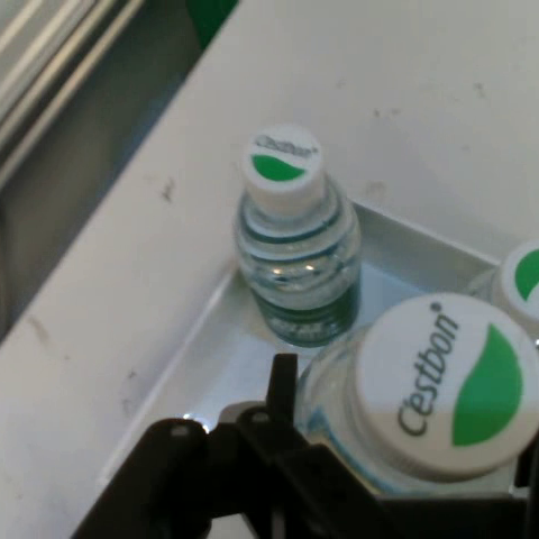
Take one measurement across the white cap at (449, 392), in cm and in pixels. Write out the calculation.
Real span ≈ 3.9 cm
Opposite edges: (449, 293), (449, 481)
Span in pixels = 481 - 293 = 188 px
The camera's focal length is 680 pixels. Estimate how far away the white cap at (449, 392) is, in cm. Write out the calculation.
Depth = focal length × real span / span in pixels = 680 × 3.9 / 188 = 14.1 cm
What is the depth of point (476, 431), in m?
0.130
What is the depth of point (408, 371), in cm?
13.7
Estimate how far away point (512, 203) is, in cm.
44.3
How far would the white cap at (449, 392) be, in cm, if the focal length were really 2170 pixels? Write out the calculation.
Depth = focal length × real span / span in pixels = 2170 × 3.9 / 188 = 45.0 cm
